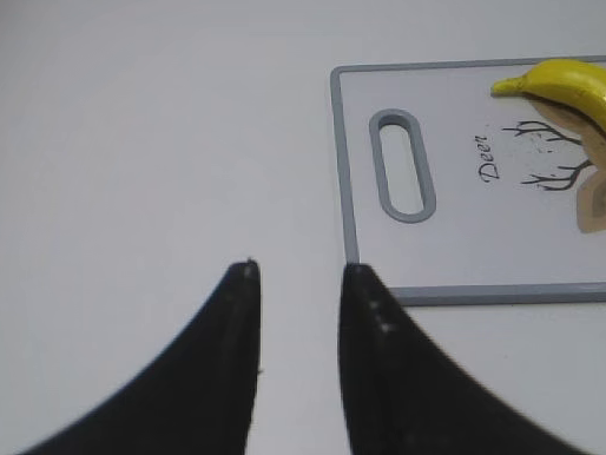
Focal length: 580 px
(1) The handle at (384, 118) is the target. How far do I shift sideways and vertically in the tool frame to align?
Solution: 74 mm right, 65 mm down.
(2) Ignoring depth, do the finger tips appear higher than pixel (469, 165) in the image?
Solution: No.
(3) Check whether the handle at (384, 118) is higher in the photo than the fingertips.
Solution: Yes.
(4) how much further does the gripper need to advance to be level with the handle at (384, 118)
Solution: Approx. 352 mm.
